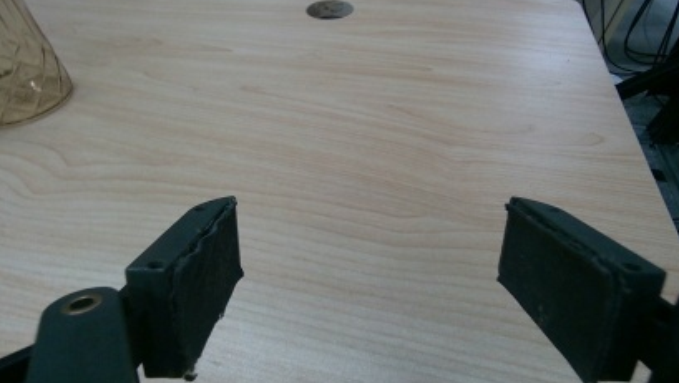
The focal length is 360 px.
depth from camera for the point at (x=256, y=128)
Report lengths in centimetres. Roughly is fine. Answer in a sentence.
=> The distance between the lens and the point at (x=256, y=128) is 25 centimetres.
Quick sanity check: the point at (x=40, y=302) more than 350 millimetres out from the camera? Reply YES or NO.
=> NO
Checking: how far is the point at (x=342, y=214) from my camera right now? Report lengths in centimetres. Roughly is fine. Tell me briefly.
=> The point at (x=342, y=214) is at a depth of 20 centimetres.
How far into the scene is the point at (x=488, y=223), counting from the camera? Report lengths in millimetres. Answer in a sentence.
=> Seen from the camera, the point at (x=488, y=223) lies at a depth of 191 millimetres.
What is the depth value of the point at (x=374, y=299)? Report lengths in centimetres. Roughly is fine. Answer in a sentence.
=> From where the picture was taken, the point at (x=374, y=299) is about 16 centimetres away.
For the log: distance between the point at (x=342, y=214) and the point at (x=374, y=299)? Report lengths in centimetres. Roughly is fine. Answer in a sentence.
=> A straight line from the point at (x=342, y=214) to the point at (x=374, y=299) would be 5 centimetres long.
